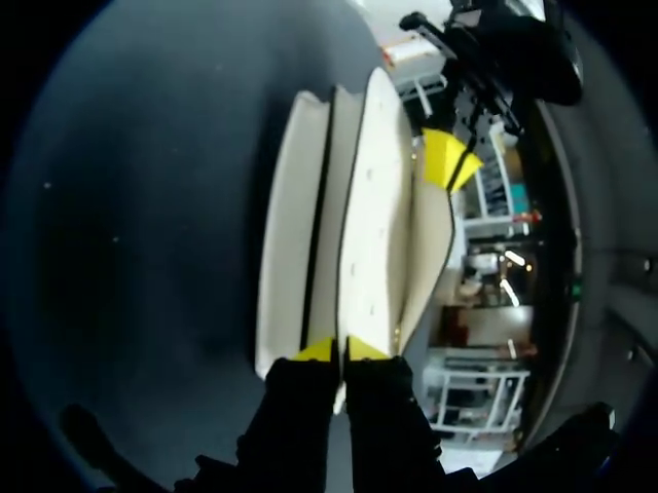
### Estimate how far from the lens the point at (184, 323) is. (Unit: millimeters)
86 millimeters.

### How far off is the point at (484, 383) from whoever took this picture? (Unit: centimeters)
233.4 centimeters.

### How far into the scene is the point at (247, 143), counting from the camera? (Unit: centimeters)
12.3 centimeters.

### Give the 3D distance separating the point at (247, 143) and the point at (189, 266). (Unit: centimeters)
8.7 centimeters.

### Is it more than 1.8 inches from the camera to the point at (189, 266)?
Yes.

